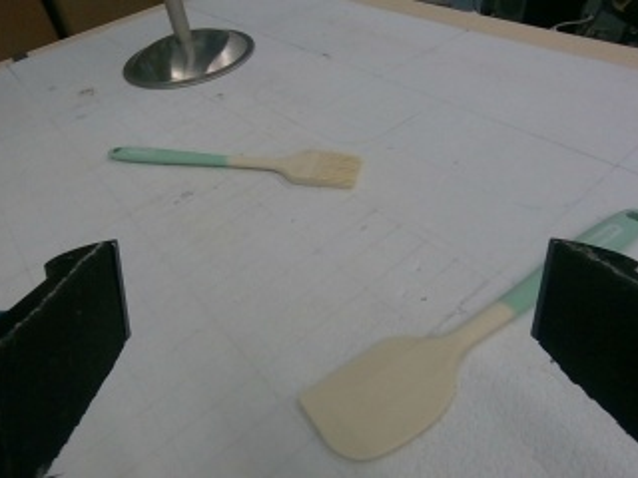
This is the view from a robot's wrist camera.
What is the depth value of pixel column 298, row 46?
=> Approx. 46.2 centimeters.
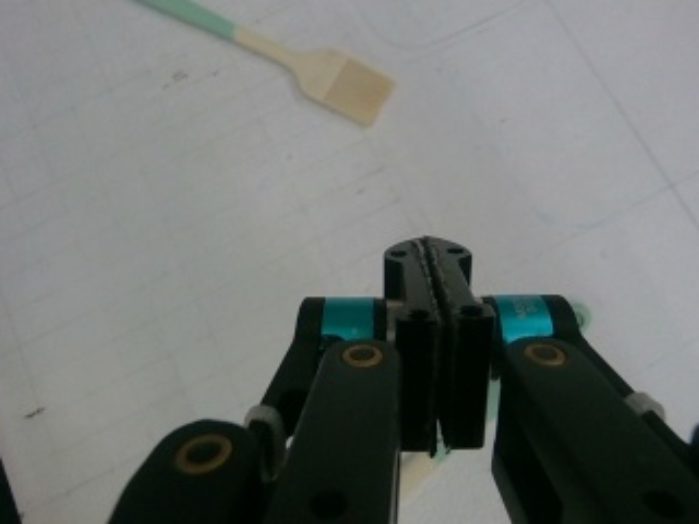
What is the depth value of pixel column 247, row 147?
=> Approx. 26.6 centimeters.
